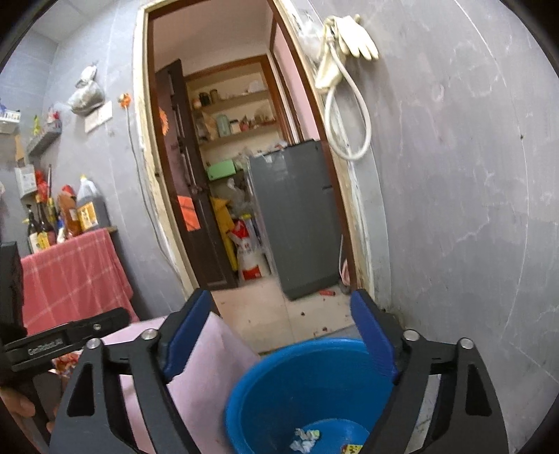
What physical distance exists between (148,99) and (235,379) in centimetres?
100.4

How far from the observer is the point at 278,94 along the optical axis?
1.734 m

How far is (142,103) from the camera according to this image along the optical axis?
619 millimetres

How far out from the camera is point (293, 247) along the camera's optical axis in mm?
1168

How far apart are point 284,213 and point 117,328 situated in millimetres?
1030

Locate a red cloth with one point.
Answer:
[70, 276]

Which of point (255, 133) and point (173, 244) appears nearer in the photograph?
point (173, 244)

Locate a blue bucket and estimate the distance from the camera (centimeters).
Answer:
(307, 388), 34.4 centimeters

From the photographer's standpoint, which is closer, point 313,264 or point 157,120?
point 157,120

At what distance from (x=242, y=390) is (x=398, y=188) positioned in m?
0.715

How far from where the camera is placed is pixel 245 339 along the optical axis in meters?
1.001

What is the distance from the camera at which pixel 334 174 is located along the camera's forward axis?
0.815 metres

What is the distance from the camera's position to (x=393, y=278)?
81.2cm

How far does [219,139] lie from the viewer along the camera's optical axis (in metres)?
1.874

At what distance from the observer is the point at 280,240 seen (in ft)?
3.776

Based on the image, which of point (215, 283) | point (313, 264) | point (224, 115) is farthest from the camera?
point (224, 115)

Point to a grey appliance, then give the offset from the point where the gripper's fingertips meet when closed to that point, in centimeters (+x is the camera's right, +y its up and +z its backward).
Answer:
(297,217), offset (10.6, 12.1, -101.1)

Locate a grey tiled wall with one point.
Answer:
(472, 210)

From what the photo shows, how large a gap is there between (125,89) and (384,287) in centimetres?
142.7

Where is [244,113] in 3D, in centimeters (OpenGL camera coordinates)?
(-32.4, 117.3, -186.9)

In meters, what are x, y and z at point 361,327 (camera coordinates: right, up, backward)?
(0.044, -0.050, -0.099)
